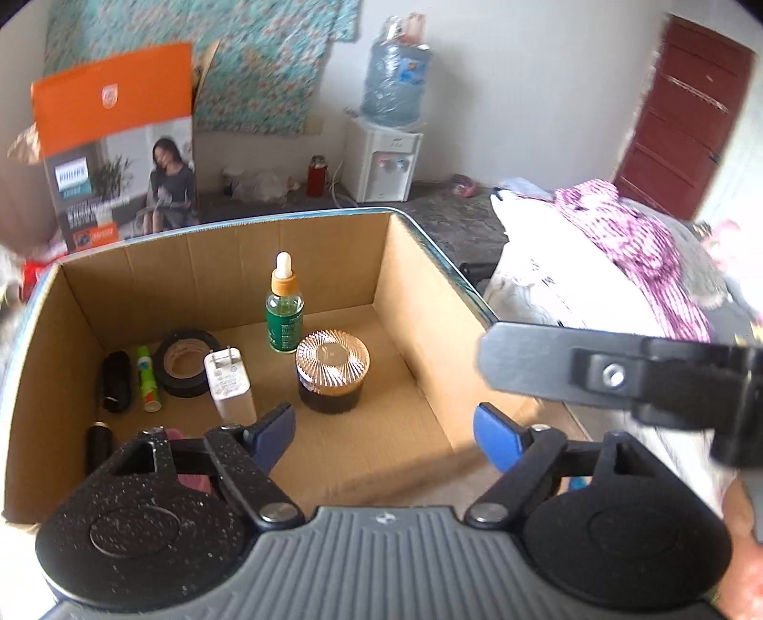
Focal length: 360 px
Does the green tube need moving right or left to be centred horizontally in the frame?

Right

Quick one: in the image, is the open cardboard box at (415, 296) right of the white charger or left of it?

Right

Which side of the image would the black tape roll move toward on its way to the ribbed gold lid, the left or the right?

Right

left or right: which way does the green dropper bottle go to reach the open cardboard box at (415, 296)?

Right

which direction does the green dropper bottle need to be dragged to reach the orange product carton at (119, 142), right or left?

Left

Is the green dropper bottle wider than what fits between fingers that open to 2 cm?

Yes

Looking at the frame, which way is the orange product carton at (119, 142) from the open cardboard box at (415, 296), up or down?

Up

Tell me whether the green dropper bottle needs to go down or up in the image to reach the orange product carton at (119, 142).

Up

